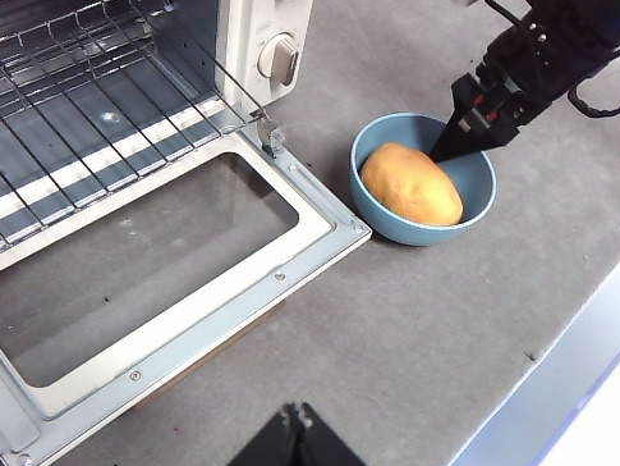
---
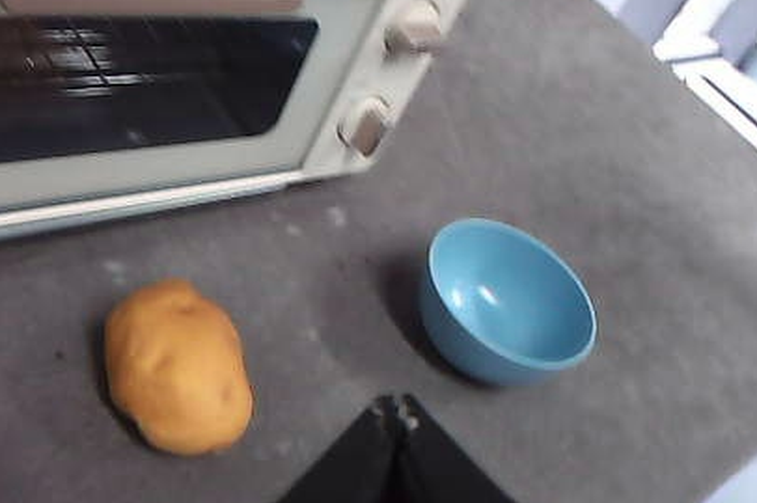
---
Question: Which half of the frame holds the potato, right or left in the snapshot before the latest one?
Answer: Right.

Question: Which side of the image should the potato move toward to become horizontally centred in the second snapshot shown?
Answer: Right.

